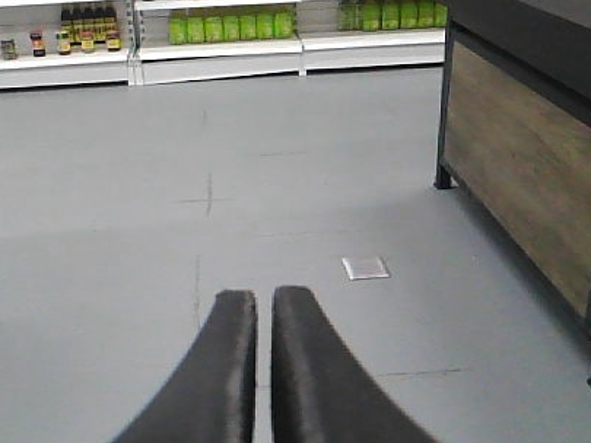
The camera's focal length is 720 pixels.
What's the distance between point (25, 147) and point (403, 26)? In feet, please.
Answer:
about 7 ft
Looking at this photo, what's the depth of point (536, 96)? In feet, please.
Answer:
about 6 ft
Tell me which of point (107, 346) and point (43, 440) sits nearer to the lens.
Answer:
point (43, 440)
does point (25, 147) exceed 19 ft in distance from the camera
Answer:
nope
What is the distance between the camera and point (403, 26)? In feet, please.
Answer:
about 13 ft
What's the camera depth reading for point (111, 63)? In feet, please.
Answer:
about 12 ft
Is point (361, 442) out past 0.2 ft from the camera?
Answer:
yep
